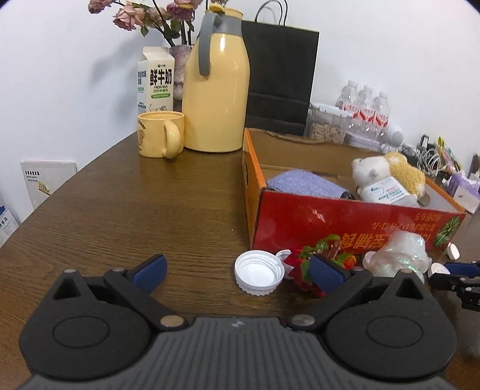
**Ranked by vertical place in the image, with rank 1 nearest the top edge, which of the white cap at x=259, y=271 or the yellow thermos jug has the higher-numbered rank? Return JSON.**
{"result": "the white cap"}

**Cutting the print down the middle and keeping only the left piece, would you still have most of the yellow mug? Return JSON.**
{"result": "yes"}

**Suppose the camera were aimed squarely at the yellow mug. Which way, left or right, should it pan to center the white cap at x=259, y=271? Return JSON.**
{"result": "right"}

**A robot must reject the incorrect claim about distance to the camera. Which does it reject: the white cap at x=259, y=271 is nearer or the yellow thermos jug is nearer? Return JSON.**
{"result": "the yellow thermos jug is nearer"}

